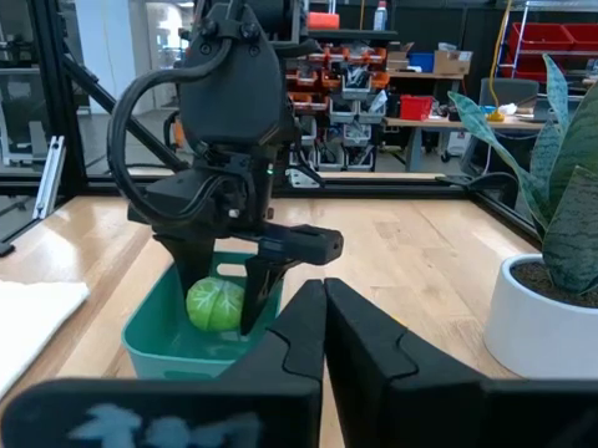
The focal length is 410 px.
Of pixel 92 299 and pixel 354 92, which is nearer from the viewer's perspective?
pixel 92 299

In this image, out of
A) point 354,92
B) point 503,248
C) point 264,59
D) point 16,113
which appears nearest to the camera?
point 264,59

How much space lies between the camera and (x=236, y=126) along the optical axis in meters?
0.237

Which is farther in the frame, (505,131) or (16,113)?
(16,113)

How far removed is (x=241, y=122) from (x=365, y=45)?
2040mm

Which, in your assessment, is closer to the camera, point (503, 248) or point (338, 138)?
point (503, 248)

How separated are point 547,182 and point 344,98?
1.924 metres

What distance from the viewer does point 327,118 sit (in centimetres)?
215.4

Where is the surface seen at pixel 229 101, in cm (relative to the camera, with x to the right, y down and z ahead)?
(-4.0, -7.1, 23.4)

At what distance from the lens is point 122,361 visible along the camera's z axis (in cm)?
32.5

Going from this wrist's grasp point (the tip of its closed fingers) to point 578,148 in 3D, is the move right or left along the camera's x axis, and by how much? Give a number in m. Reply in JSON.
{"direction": "right", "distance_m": 0.161}

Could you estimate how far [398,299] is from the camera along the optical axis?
16.74 inches

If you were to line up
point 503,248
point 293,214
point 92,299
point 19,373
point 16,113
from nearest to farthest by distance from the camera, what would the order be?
1. point 19,373
2. point 92,299
3. point 503,248
4. point 293,214
5. point 16,113

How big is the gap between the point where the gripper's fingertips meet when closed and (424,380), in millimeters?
54

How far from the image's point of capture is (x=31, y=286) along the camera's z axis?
0.392 m

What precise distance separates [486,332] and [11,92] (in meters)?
3.324

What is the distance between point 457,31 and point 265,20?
12.661 ft

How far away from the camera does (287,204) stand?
67.9 cm

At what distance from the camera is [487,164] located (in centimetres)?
257.4

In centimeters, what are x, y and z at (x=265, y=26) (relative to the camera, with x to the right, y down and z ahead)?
(-2.3, -13.9, 28.4)

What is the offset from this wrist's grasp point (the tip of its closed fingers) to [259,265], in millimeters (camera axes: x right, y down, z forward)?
(-36, 12, 191)

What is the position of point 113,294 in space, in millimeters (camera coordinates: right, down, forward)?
(-193, 73, 413)

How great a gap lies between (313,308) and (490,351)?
0.332 metres

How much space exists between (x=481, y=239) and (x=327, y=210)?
0.760 ft

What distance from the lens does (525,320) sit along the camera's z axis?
324mm

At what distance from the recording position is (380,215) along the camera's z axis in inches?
25.60

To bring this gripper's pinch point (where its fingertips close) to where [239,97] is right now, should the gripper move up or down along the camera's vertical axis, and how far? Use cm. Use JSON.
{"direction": "up", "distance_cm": 9.2}
